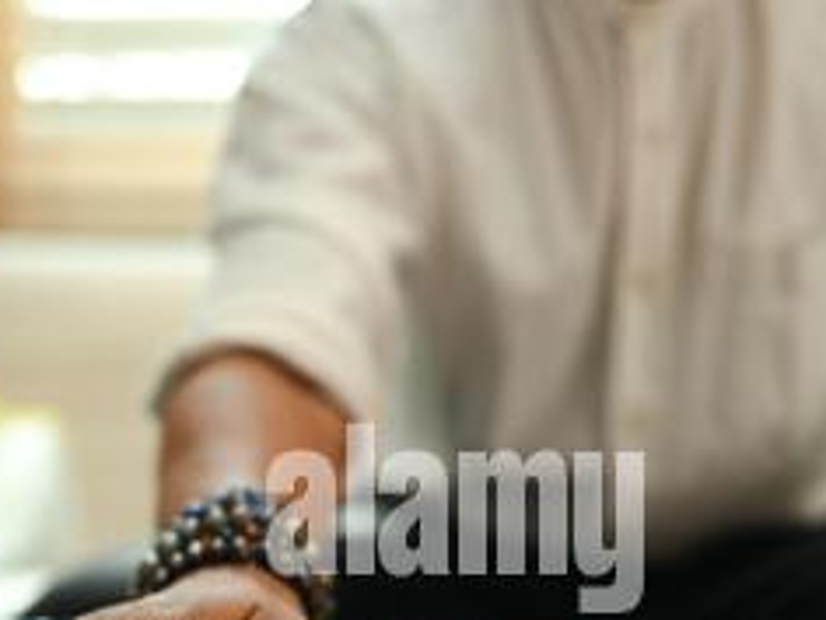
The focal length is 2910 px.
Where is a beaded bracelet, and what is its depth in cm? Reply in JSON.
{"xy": [232, 544], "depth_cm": 133.1}
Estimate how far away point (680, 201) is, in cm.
189.4
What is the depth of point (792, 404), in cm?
190.4
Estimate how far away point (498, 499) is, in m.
1.859
